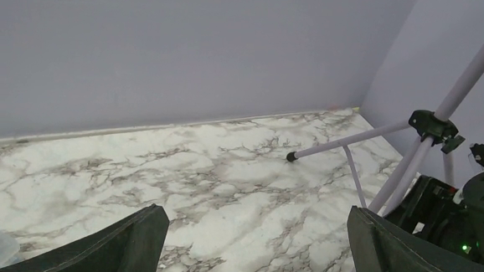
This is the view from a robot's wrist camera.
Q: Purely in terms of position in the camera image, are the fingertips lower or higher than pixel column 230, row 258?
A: higher
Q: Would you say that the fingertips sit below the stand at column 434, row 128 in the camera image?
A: yes
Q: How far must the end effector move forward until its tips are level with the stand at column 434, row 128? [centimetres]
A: 23.5 cm
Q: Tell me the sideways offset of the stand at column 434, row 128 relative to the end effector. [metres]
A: 0.218 m right
